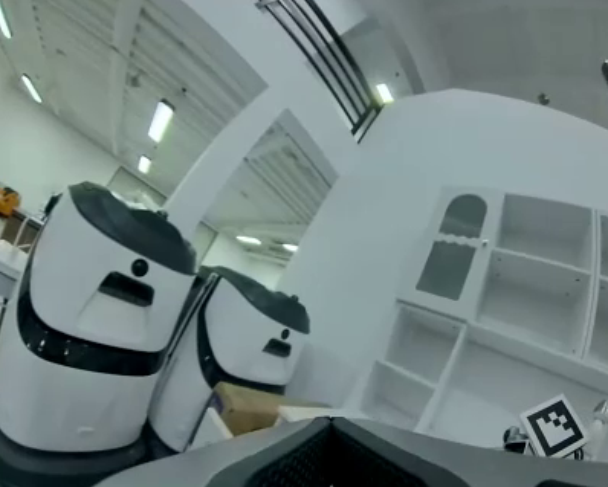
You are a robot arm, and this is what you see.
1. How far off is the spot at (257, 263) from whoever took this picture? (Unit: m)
Roughly 6.59 metres
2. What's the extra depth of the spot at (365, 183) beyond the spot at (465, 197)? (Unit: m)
Roughly 0.94 metres
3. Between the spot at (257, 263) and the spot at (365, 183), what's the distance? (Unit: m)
Roughly 5.18 metres
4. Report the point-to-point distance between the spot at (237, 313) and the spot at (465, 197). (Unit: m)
Roughly 1.11 metres
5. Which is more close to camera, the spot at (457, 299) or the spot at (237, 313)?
The spot at (457, 299)
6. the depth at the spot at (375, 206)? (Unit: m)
Roughly 1.64 metres
